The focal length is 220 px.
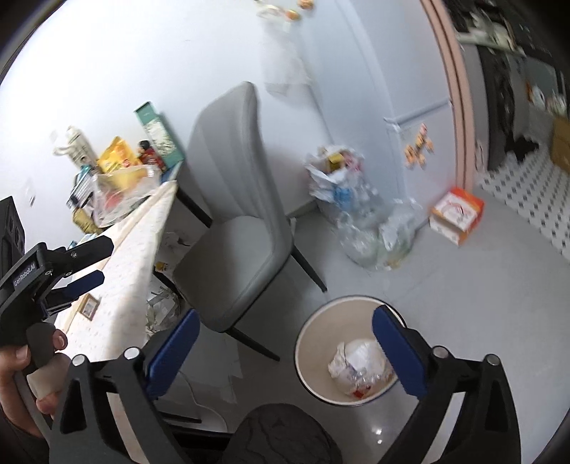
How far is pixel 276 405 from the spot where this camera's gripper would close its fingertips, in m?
0.332

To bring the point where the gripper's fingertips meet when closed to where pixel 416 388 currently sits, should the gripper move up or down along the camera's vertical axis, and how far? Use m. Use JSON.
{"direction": "down", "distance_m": 0.017}

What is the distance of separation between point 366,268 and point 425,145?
0.619 meters

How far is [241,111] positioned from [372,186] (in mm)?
773

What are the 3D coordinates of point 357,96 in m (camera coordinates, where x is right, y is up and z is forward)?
(0.279, 0.571, 0.673)

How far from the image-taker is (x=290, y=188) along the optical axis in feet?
4.113

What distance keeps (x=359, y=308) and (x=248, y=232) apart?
46.9 centimetres

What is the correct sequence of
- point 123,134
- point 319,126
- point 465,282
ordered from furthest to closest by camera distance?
1. point 319,126
2. point 123,134
3. point 465,282

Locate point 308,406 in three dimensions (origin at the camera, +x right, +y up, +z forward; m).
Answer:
(0.089, -0.619, 0.669)

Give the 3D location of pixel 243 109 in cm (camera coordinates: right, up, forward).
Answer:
(-10.4, 34.0, 46.7)

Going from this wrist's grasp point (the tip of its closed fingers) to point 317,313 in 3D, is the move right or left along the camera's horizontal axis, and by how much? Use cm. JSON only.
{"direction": "right", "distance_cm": 7.1}

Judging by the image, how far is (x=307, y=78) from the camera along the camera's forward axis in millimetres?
739

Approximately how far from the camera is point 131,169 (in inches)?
20.70

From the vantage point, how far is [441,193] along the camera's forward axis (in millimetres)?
878

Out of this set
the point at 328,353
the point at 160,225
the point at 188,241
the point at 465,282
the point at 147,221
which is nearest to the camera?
the point at 160,225

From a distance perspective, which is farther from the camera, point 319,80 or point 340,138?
point 340,138

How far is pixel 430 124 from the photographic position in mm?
638

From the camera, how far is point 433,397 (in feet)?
0.137

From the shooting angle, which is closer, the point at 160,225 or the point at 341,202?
the point at 160,225

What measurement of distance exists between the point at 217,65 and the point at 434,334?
148.9cm

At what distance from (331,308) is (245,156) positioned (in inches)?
16.19

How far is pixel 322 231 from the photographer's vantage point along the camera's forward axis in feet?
4.137

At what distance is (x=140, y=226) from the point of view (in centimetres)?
45.0

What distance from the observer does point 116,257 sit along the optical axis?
0.406 m

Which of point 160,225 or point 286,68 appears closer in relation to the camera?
point 160,225

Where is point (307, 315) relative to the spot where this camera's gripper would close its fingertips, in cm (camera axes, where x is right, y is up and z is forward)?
(10.2, -28.1, 81.9)

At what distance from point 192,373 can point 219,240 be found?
2.509ft
